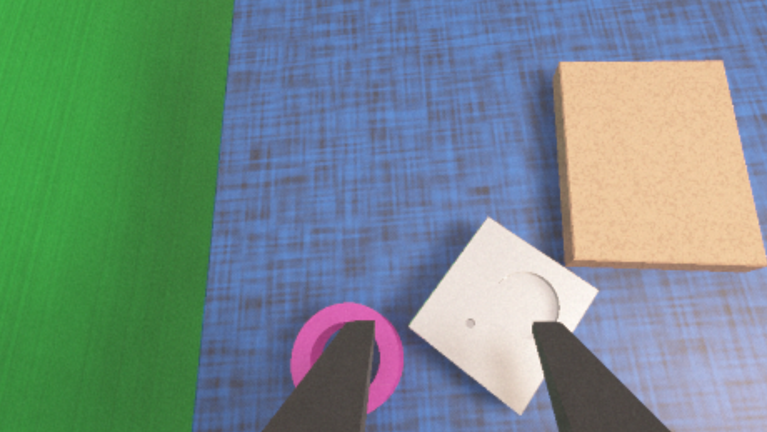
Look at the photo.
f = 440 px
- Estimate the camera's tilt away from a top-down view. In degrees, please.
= 19
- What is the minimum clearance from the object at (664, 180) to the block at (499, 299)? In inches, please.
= 0.3
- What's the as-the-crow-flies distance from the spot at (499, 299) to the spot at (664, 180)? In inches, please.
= 3.9
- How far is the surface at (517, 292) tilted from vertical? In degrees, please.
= 90
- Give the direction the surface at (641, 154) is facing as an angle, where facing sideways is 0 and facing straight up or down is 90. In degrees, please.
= 90
